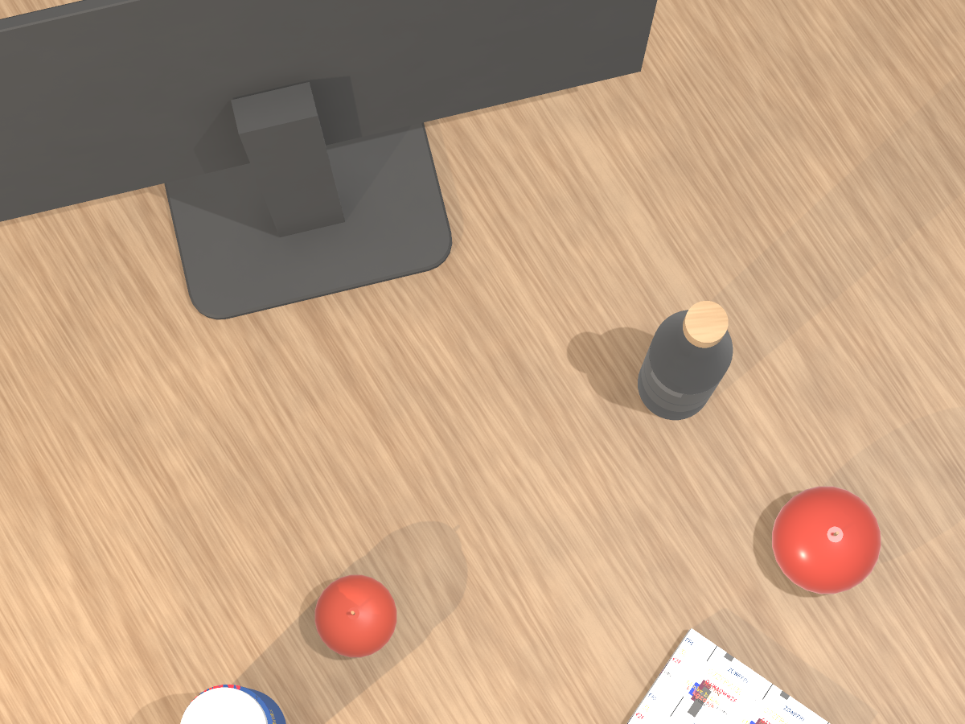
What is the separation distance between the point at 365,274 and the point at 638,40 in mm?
313

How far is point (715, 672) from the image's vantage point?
1500mm

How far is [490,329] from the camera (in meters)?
1.57

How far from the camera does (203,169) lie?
4.753 ft

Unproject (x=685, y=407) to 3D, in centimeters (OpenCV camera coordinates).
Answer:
(15.8, 3.5, 150.0)

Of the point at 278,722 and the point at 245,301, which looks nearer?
the point at 278,722

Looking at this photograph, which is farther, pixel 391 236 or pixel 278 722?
pixel 391 236

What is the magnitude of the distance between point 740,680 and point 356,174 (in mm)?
512

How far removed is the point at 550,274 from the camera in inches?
62.29

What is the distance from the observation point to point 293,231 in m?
1.57

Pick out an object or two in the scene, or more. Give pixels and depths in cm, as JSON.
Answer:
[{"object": "bottle", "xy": [686, 361], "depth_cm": 139.3}]

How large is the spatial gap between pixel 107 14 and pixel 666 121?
602 millimetres

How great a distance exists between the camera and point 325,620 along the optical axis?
4.841 ft

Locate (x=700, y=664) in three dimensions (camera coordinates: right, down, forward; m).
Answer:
(0.169, 0.235, 1.501)

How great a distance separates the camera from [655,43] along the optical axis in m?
1.62

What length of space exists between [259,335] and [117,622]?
0.26m

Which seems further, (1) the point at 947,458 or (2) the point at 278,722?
(1) the point at 947,458

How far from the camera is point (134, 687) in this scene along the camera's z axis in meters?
1.52
